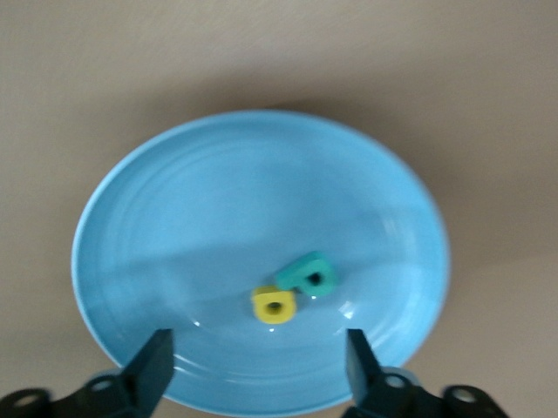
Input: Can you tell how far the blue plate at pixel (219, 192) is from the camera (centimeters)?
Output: ~17.5 cm
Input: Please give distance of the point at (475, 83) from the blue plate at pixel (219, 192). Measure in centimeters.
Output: ~13.7 cm
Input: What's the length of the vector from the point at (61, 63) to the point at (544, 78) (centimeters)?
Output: ~22.7 cm
